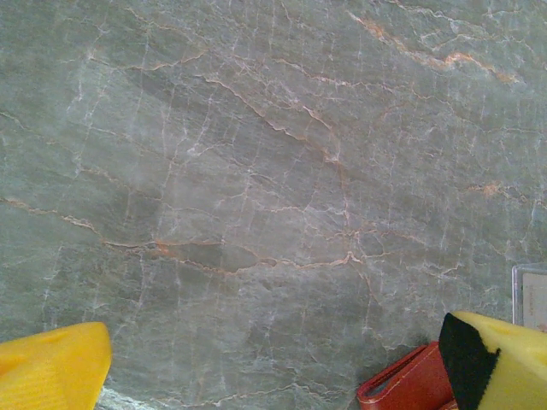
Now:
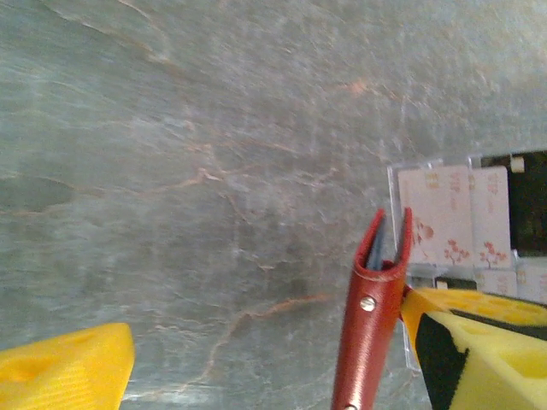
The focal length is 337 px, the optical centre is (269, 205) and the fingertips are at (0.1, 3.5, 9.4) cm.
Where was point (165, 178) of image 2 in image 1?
[321, 256]
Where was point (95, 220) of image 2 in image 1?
[266, 284]
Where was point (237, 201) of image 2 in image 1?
[372, 283]
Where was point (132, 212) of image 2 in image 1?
[292, 281]
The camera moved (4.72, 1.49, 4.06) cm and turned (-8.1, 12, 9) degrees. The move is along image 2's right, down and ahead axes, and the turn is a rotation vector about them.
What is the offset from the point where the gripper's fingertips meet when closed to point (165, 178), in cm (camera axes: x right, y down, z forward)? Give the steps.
In image 1: (321, 256)
Lens distortion: small
Corrected for the turn = (321, 256) rotated by (8.1, -12, -9) degrees = (253, 205)
Shift in x = 253 - 165 = 88 px
Pixels from centre = 253 - 269 = -16 px
Depth = (focal length * move right - pixels from centre * move ahead) / shift = (337 * 4.72 - (-16) * 4.06) / 88 = (1590.64 - (-64.96)) / 88 = 1655.6 / 88 = 18.8 cm
Right of the camera = (x - centre x) * depth / focal length = (165 - 269) * 18.8 / 337 = -5.8 cm
Down from the camera = (y - centre y) * depth / focal length = (178 - 205) * 18.8 / 337 = -1.5 cm
From the fingertips = (right, down, depth) - fingertips = (-5.8, -1.5, 18.8) - (0.1, 3.5, 9.4) = (-5.9, -5.0, 9.4) cm
Between the fingers? no
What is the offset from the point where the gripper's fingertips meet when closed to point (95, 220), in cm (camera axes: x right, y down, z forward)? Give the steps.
In image 1: (266, 284)
Lens distortion: small
Corrected for the turn = (266, 284) rotated by (8.1, -12, -9) degrees = (204, 241)
Shift in x = 204 - 95 = 109 px
Pixels from centre = 204 - 269 = -65 px
Depth = (focal length * move right - pixels from centre * move ahead) / shift = (337 * 4.72 - (-65) * 4.06) / 109 = (1590.64 - (-263.9)) / 109 = 1854.54 / 109 = 17.0 cm
Right of the camera = (x - centre x) * depth / focal length = (95 - 269) * 17.0 / 337 = -8.8 cm
Down from the camera = (y - centre y) * depth / focal length = (220 - 205) * 17.0 / 337 = 0.8 cm
From the fingertips = (right, down, depth) - fingertips = (-8.8, 0.8, 17.0) - (0.1, 3.5, 9.4) = (-8.9, -2.7, 7.6) cm
Between the fingers? no
